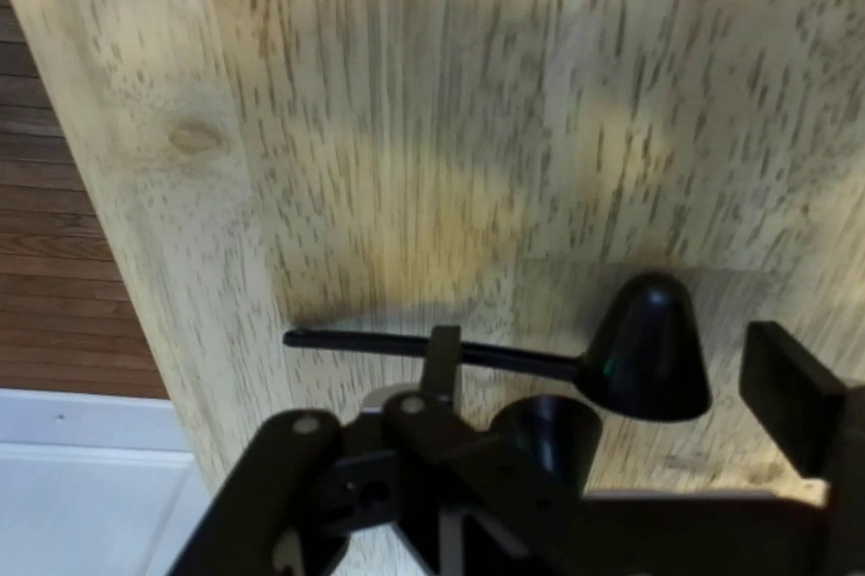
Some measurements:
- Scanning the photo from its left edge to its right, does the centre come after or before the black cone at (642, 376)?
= before
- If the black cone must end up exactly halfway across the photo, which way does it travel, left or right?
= left
